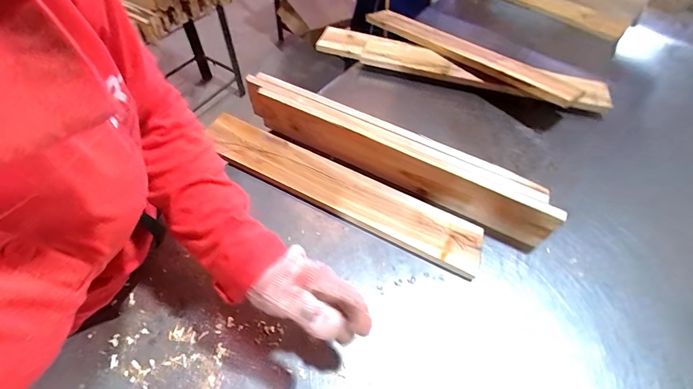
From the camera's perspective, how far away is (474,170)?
0.506m

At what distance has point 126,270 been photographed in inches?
16.55

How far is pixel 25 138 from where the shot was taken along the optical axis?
145 millimetres

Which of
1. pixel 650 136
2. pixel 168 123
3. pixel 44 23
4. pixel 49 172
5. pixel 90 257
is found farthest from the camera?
pixel 650 136

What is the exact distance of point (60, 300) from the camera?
0.208 metres

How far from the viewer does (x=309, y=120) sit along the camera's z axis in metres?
0.583

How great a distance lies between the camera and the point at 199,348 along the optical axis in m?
0.429

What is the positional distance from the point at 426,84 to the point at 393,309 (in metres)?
0.468

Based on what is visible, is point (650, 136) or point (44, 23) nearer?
point (44, 23)

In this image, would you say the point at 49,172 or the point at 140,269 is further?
the point at 140,269

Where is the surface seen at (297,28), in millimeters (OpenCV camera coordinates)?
(-268, -909, 1938)

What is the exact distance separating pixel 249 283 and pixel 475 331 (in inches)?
12.08

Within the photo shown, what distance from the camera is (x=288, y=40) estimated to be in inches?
79.85

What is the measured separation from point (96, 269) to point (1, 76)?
0.136 metres

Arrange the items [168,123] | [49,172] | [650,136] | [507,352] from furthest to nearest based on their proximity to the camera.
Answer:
1. [650,136]
2. [507,352]
3. [168,123]
4. [49,172]

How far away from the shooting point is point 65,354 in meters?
0.415

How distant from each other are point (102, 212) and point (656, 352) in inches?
23.80

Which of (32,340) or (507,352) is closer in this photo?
(32,340)

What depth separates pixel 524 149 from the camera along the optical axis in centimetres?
62.6

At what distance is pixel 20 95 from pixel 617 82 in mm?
923

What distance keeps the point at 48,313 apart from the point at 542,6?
3.548 feet

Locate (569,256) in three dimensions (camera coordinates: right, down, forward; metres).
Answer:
(0.320, 0.089, 0.509)

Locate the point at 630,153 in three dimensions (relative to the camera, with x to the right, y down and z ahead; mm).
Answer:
(526, -76, 658)
